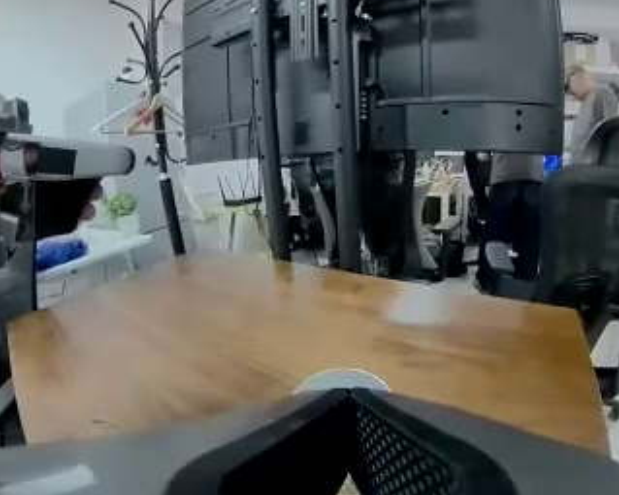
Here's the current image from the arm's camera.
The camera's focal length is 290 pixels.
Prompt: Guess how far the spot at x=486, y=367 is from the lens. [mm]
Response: 292 mm

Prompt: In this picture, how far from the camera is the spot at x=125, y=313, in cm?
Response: 54.0 cm

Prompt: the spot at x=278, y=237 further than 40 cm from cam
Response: Yes

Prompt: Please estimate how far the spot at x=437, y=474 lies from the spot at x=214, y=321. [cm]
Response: 47.1 cm

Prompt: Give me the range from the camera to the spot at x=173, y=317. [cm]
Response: 50.9 cm

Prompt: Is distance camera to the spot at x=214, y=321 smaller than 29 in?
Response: Yes

